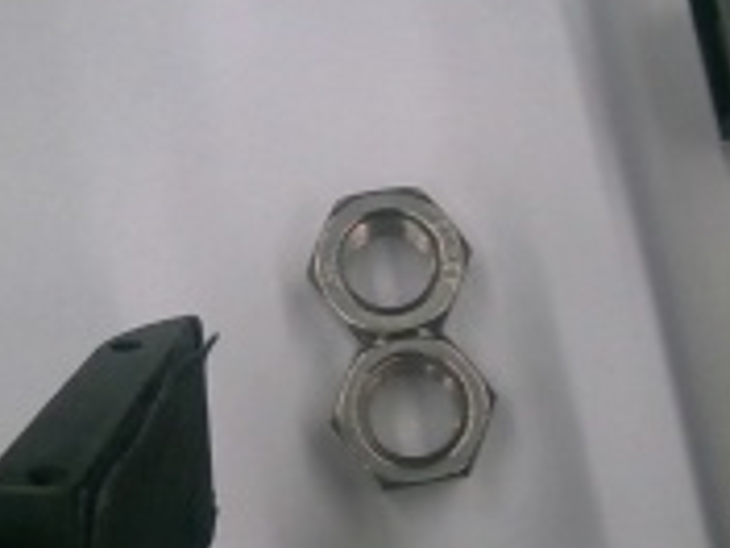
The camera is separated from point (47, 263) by 142 millimetres.
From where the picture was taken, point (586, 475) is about 133 millimetres away.
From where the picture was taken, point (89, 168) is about 145 millimetres away.
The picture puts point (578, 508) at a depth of 132 millimetres.
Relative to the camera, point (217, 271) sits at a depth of 141 millimetres.
